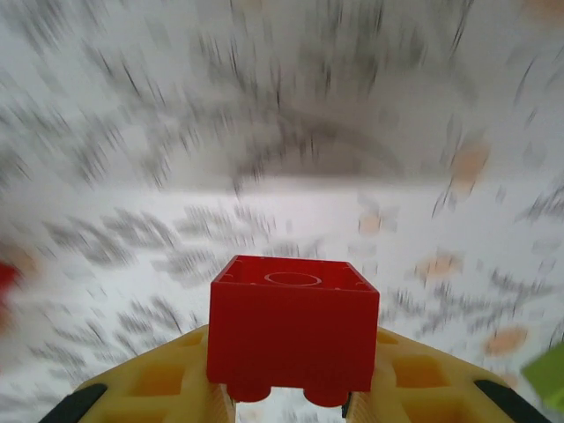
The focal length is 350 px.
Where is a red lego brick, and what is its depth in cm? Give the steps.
Pixel: (294, 322)
Edge pixels: (210, 326), (375, 336)
Size in pixels = sqrt((375 - 210)^2 + (336 - 326)^2) = 165 px
Actual size: about 3.1 cm
Depth = focal length * actual size / size in pixels = 350 * 3.1 / 165 = 6.6 cm
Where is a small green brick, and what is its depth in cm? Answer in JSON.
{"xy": [543, 372], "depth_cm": 17.6}
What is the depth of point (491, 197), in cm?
13.3
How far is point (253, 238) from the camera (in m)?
0.137
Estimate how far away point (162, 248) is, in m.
0.137
